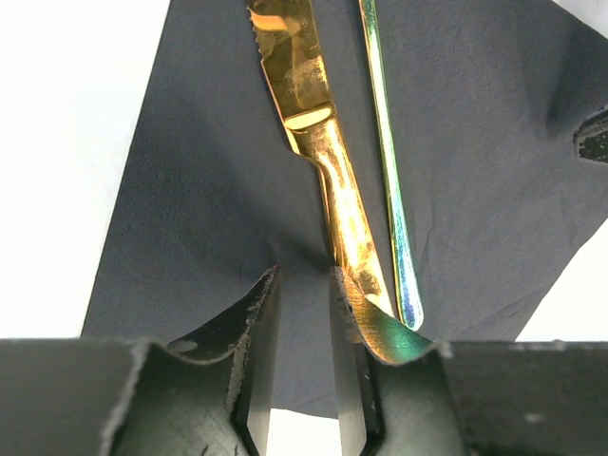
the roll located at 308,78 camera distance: Can't see any roll.
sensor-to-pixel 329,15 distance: 0.12 m.
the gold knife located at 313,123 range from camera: 0.13 m.
